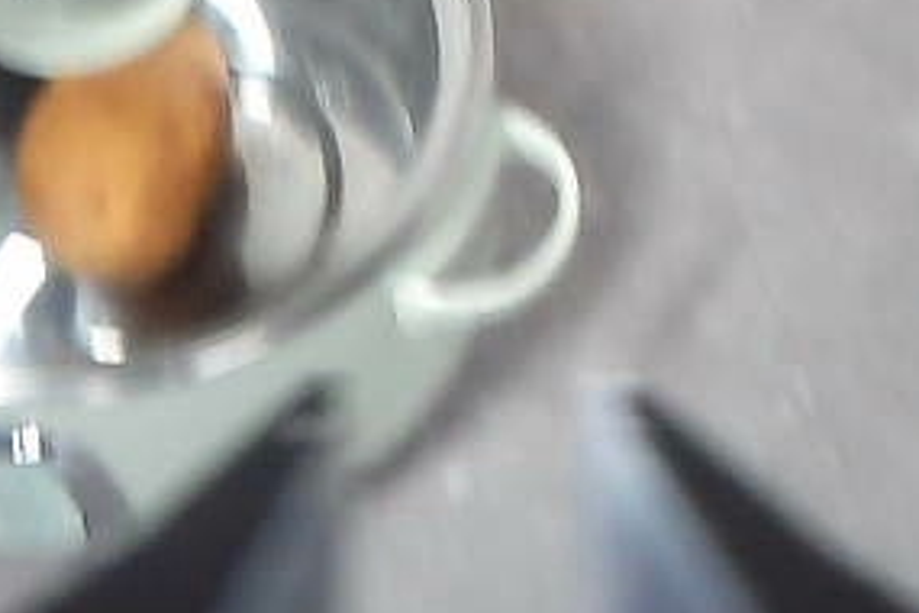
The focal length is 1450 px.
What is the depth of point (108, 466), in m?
0.404
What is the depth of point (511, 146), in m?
0.451
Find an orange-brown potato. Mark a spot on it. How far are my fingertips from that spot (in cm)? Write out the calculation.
Where the fingertips would meet: pixel (472, 408), depth ≈ 13.4 cm
Orange-brown potato: pixel (130, 146), depth ≈ 46.3 cm
Ahead = object depth - fingertip depth = 46.3 - 13.4 = 32.9 cm
Right of the fingertips ≈ -10.9 cm
Down from the fingertips ≈ -2.0 cm
Distance = sqrt(ahead^2 + right^2 + down^2) = sqrt(32.9^2 + (-10.9)^2 + (-2.0)^2) = 34.7 cm
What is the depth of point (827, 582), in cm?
9.3
